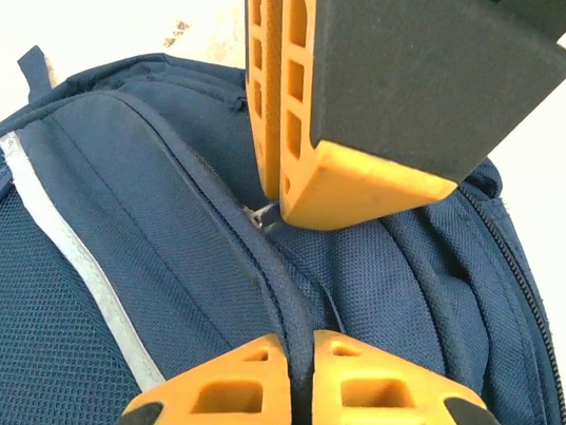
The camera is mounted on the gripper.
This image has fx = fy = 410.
In this picture, how far from the camera is the point at (445, 281) (mm)? A rough figure will do. Answer in JSON.
=> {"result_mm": 119}
Quick one: the point at (143, 16) or the point at (417, 84), which is farther out from the camera? Answer in JSON.
=> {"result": "point at (143, 16)"}
the depth at the point at (450, 77) (mm)? A rough figure will do. Answer in JSON.
=> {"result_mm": 73}
I'd like the distance from the camera to the point at (53, 181). In mm, please. A rough figure will do. Answer in JSON.
=> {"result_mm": 162}
Estimate depth: the point at (356, 298). In mm, please. A rough figure will do. Answer in JSON.
=> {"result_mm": 108}
Could you check if the point at (307, 217) is closer to the camera than 40 millimeters? Answer in JSON.
=> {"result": false}
